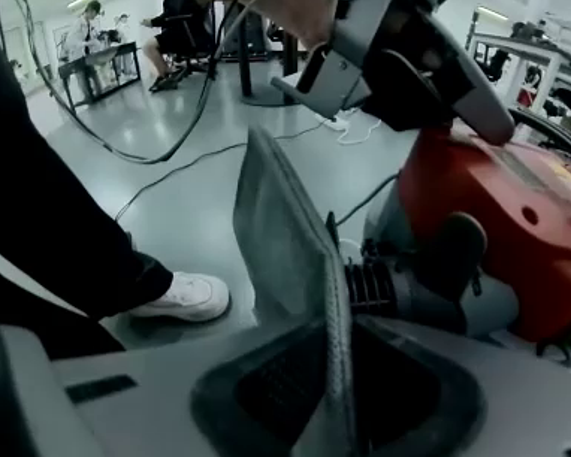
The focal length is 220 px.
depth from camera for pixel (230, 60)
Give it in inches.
The depth is 109.3 inches.

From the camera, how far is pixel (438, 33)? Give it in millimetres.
Roughly 85 millimetres.

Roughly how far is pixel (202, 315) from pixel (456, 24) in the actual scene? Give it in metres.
That's roughly 8.248 metres.

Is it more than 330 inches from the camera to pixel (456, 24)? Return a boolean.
False

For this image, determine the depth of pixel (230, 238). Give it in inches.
Its depth is about 27.1 inches.

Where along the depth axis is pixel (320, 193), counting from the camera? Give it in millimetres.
783 millimetres or so.

